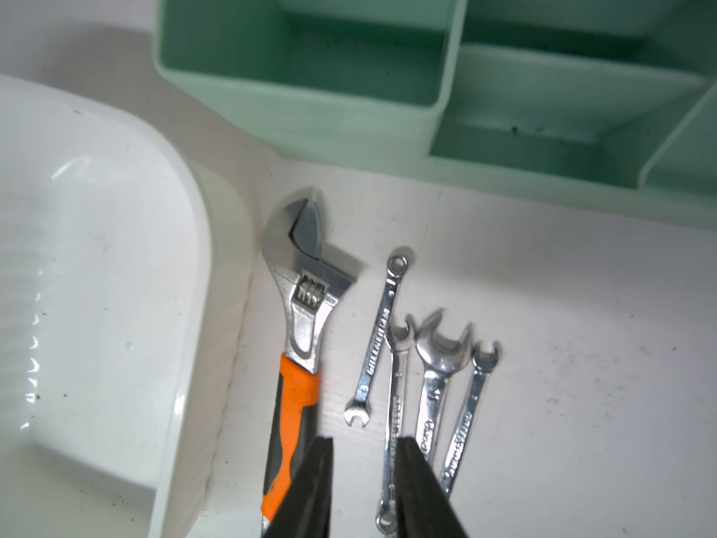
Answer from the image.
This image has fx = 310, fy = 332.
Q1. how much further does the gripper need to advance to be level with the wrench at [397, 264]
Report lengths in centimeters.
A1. 9.5

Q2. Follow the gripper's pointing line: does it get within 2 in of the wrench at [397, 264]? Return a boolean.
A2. true

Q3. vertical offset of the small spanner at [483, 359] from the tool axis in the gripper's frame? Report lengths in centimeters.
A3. 2.7 down

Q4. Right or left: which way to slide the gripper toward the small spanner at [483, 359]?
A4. right

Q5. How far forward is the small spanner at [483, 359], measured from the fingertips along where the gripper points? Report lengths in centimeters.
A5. 7.3

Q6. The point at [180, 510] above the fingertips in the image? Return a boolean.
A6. false

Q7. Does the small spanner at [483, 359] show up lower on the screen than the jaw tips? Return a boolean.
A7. false

